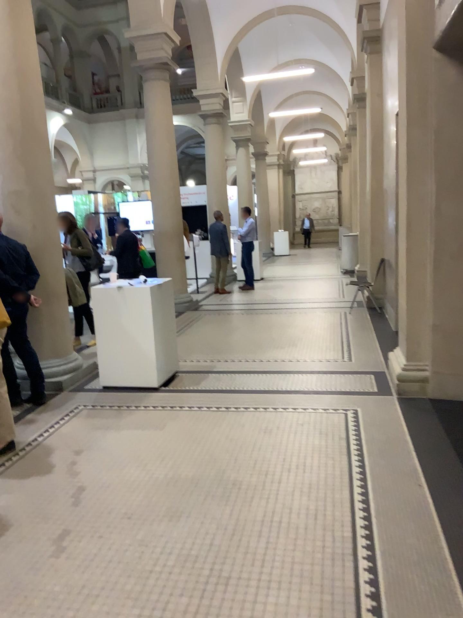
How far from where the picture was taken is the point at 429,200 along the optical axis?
402cm

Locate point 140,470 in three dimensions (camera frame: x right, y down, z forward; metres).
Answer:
(-0.59, 1.04, 3.27)

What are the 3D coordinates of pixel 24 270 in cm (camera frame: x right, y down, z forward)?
(-184, -32, 454)

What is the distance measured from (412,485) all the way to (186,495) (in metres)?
1.28

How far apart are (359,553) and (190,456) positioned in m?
1.39

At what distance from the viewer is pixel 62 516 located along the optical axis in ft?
9.17

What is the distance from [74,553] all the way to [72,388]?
2677 millimetres

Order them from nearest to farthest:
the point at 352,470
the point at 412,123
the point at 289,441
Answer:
the point at 352,470
the point at 289,441
the point at 412,123

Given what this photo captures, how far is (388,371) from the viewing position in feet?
15.7

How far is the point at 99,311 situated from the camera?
4.89 meters

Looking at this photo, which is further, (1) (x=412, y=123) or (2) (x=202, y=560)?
(1) (x=412, y=123)

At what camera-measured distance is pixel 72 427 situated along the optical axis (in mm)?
4070

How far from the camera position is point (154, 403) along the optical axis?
4527mm

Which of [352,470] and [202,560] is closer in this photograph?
[202,560]

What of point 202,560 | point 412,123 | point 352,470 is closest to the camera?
point 202,560

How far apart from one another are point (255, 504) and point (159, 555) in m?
0.61

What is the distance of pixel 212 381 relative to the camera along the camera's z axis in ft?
16.3

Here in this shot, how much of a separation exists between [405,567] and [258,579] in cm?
64

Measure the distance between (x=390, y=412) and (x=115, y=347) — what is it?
2549 millimetres

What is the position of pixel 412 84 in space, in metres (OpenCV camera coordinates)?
(1.39, -1.71, 3.95)

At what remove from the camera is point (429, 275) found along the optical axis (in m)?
4.10

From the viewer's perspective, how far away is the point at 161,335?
4992 millimetres
